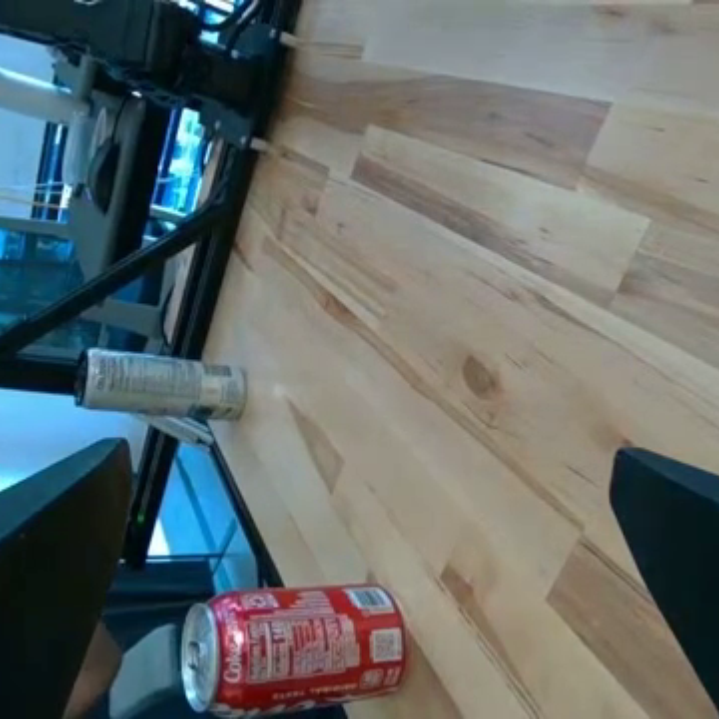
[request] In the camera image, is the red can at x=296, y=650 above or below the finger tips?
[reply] below
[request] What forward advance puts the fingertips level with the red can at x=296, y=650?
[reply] 176 millimetres
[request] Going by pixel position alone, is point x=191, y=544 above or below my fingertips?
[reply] below
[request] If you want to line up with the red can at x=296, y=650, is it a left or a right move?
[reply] left
